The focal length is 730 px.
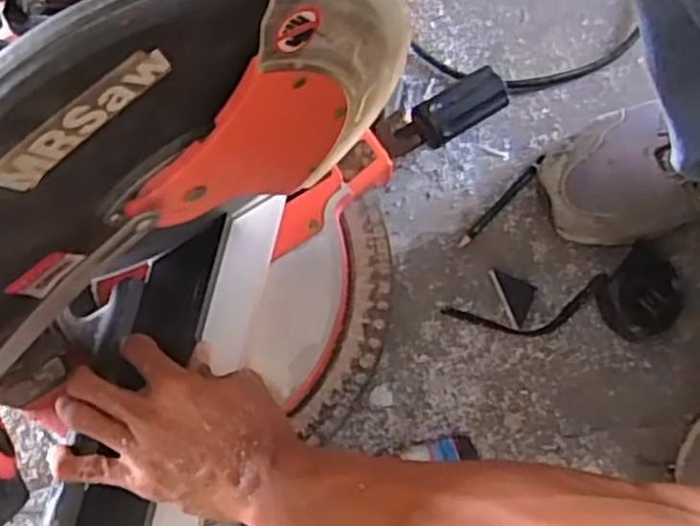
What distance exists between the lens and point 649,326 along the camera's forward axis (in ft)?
1.847

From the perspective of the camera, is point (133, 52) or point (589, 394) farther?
point (589, 394)

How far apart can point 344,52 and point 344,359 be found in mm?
261

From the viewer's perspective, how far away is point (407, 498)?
0.354 metres

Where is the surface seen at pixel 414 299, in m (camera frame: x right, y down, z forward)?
(0.054, 0.031, 0.609)

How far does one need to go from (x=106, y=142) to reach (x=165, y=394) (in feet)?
0.520

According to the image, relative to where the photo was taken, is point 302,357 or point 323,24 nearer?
point 323,24

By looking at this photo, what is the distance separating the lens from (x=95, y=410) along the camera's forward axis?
1.398ft

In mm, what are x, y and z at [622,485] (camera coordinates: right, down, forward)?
(118, 96, 318)

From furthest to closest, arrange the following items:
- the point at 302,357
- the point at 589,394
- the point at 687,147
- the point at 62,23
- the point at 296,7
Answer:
the point at 589,394 → the point at 302,357 → the point at 687,147 → the point at 296,7 → the point at 62,23

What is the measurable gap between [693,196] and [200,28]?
412 millimetres

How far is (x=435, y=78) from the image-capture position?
64.6 cm

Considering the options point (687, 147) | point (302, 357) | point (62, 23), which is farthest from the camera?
point (302, 357)

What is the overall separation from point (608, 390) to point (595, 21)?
1.067 feet

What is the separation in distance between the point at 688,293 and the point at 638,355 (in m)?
0.067

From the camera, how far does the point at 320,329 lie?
1.775 ft

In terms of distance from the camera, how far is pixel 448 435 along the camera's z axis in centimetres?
58.2

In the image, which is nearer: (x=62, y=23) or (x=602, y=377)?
(x=62, y=23)

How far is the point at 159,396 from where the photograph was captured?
420 millimetres

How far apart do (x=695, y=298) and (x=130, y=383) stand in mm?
448

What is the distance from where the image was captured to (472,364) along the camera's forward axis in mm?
596

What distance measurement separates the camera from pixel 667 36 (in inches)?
14.69

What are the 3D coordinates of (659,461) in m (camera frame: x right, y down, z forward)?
(0.241, 0.154, 0.571)
